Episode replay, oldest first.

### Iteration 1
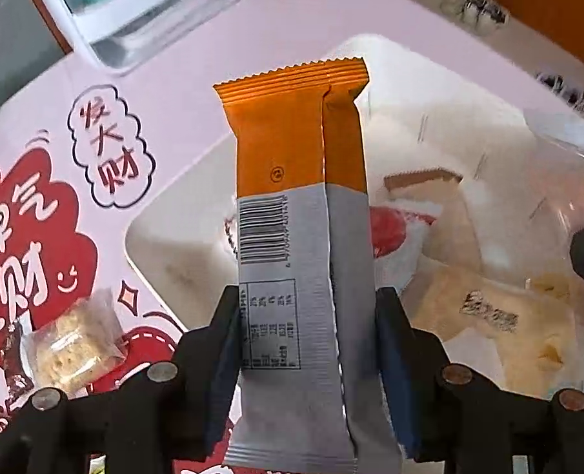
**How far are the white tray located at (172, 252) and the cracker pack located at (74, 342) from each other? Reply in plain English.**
As the crow flies, the white tray located at (172, 252) to the cracker pack located at (74, 342) is 4.3in.

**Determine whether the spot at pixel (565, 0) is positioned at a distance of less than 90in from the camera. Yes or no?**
yes

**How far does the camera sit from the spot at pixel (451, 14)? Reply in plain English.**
Seen from the camera, the spot at pixel (451, 14) lies at a depth of 57.7in.

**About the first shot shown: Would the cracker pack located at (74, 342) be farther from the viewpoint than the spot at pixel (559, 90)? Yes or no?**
no

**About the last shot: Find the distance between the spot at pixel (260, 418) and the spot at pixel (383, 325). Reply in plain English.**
Taking depth into account, the spot at pixel (260, 418) and the spot at pixel (383, 325) are 1.7in apart.


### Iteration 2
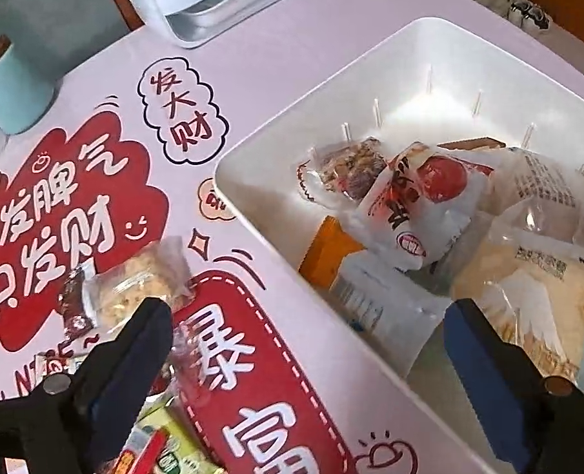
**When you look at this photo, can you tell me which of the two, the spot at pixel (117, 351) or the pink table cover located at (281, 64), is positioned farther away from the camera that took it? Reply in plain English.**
Between the pink table cover located at (281, 64) and the spot at pixel (117, 351), the one that lies farther from the camera is the pink table cover located at (281, 64).


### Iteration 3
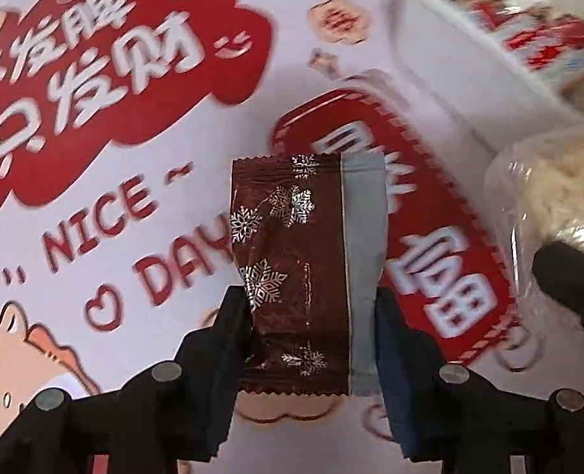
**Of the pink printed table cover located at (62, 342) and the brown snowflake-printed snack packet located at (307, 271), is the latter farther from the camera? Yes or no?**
no

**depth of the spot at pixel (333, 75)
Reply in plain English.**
The photo places the spot at pixel (333, 75) at a depth of 11.1in.

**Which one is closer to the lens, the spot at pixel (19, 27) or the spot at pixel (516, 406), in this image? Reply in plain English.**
When the spot at pixel (19, 27) and the spot at pixel (516, 406) are compared by distance to the camera, the closer is the spot at pixel (516, 406).

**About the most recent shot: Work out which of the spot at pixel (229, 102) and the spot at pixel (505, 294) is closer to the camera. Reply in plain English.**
Out of the spot at pixel (229, 102) and the spot at pixel (505, 294), closest to the camera is the spot at pixel (505, 294).

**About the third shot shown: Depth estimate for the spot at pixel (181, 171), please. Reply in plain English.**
The camera is separated from the spot at pixel (181, 171) by 10.2in.

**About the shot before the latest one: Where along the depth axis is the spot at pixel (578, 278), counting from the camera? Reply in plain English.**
The z-distance from the camera to the spot at pixel (578, 278) is 8.4in.

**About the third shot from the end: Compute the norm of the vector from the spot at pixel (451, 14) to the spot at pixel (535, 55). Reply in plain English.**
The vector from the spot at pixel (451, 14) to the spot at pixel (535, 55) has a length of 16.8in.

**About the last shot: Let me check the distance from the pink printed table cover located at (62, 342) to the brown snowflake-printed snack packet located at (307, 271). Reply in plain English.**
The pink printed table cover located at (62, 342) and the brown snowflake-printed snack packet located at (307, 271) sit about 8.0in from each other.

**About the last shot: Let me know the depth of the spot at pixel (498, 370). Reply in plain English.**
The z-distance from the camera to the spot at pixel (498, 370) is 8.8in.

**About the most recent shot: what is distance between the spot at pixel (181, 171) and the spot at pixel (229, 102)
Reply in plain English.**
As the crow flies, the spot at pixel (181, 171) to the spot at pixel (229, 102) is 2.5in.

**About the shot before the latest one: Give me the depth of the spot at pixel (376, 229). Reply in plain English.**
The spot at pixel (376, 229) sits 10.6in from the camera.

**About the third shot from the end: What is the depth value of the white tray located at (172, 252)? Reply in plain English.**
The depth of the white tray located at (172, 252) is 10.8in.

